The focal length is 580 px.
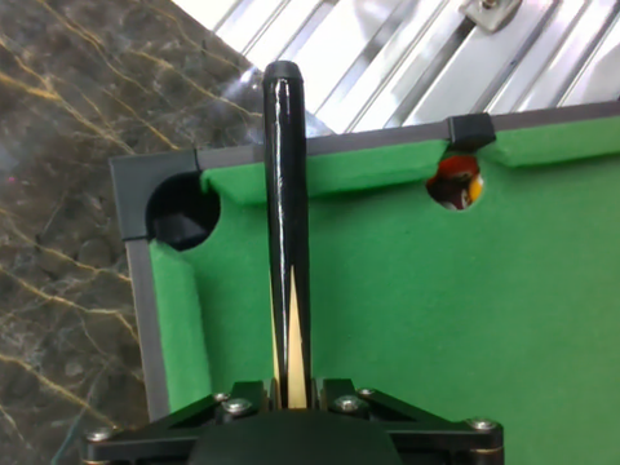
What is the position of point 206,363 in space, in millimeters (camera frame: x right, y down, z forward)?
(-47, 59, 262)

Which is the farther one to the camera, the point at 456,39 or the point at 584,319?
the point at 456,39

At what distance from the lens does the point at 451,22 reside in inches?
15.07

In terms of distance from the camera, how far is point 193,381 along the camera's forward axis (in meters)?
0.259

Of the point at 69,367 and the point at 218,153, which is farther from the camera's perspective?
the point at 69,367

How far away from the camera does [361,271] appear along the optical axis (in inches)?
11.77

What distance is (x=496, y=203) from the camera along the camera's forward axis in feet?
1.050

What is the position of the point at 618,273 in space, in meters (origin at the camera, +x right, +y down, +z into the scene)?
(0.173, 0.023, 0.332)

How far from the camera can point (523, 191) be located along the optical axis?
1.064 feet

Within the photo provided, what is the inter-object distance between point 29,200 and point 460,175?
0.789 ft

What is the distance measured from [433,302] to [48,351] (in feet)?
0.678

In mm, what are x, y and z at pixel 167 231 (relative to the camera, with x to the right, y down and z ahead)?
(-69, 0, 280)

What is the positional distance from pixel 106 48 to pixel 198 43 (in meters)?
0.052

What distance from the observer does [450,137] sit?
0.299 m

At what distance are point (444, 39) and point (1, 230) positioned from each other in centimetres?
29.0

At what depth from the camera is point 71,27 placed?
328 millimetres

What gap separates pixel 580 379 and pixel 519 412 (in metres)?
0.040

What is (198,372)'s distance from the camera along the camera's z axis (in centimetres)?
26.0

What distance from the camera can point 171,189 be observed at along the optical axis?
269 mm

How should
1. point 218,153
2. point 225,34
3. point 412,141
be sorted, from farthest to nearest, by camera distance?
point 225,34
point 412,141
point 218,153

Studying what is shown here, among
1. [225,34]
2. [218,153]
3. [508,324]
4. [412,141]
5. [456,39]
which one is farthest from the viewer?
[456,39]

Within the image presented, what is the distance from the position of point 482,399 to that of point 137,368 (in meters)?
0.186
